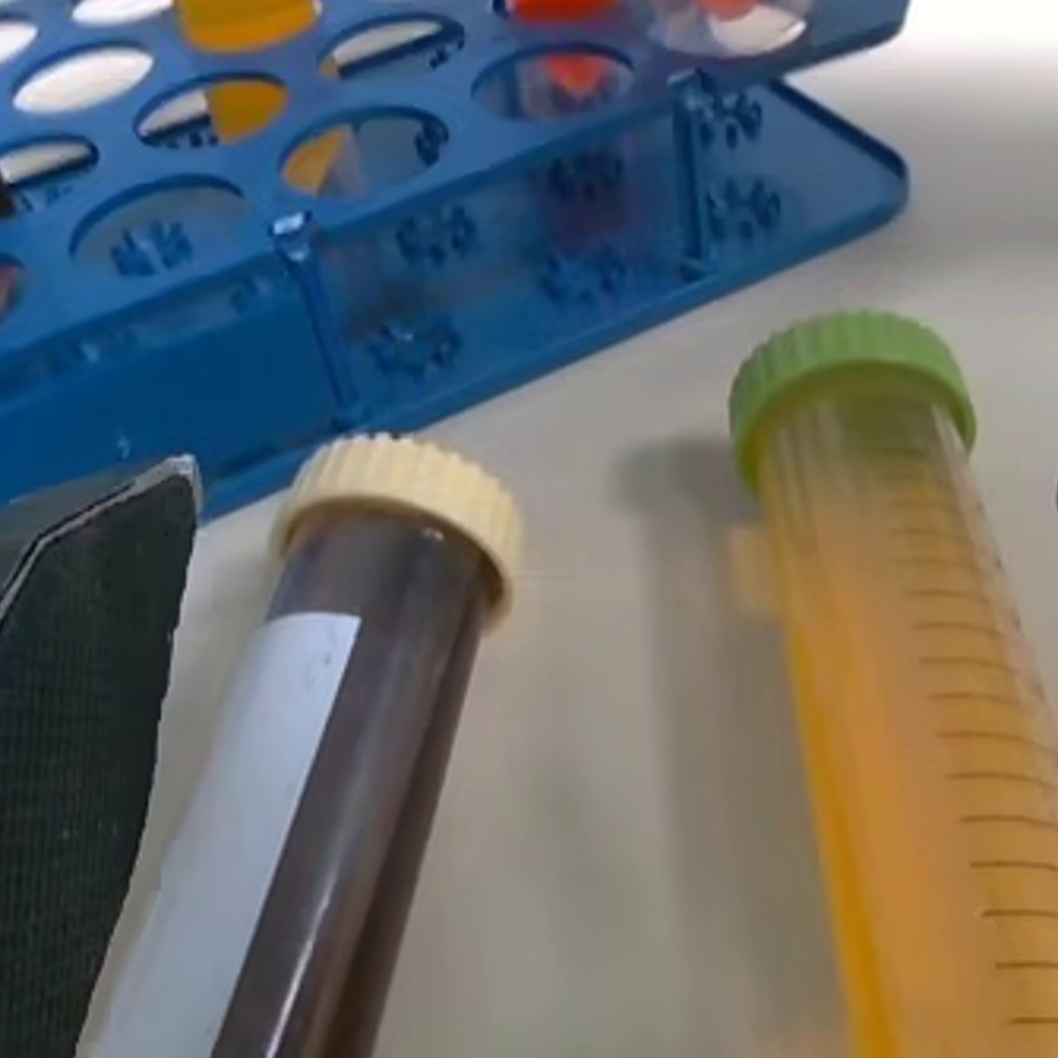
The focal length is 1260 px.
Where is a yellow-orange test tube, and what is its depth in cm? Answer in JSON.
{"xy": [980, 961], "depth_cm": 12.2}
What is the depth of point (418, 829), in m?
0.143
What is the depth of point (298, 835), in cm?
13.5
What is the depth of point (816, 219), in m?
0.242
